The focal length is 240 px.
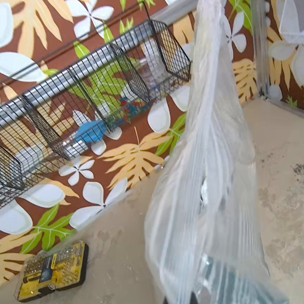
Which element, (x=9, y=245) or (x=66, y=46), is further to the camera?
(x=9, y=245)

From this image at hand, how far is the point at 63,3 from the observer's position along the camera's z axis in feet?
1.811

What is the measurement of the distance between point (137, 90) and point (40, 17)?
0.800 ft

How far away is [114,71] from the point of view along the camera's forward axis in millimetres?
646

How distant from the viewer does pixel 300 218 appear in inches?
20.73

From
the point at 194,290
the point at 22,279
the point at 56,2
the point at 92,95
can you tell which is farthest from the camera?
the point at 22,279

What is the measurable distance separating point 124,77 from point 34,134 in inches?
10.36

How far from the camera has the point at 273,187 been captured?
2.006 feet

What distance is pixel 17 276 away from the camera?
76.2 cm

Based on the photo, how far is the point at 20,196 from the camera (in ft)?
2.300

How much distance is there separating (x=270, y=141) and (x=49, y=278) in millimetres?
735

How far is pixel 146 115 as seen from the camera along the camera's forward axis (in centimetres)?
76.3

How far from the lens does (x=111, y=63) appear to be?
63.2cm

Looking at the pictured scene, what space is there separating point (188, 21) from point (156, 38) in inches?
4.52

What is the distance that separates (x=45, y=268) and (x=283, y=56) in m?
0.952

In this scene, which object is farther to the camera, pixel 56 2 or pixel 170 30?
pixel 170 30

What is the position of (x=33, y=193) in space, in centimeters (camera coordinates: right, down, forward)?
(-32.1, 11.0, 71.3)

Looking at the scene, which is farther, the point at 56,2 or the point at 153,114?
the point at 153,114

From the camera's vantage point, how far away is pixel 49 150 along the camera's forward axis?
2.217 ft

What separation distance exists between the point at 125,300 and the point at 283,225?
1.370 ft

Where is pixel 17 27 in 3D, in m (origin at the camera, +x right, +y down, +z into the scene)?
(-0.262, -0.230, 0.538)

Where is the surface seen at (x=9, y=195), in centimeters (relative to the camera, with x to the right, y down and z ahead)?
(-36.1, 10.8, 67.0)

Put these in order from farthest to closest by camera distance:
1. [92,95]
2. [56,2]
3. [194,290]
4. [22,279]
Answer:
[22,279]
[92,95]
[56,2]
[194,290]
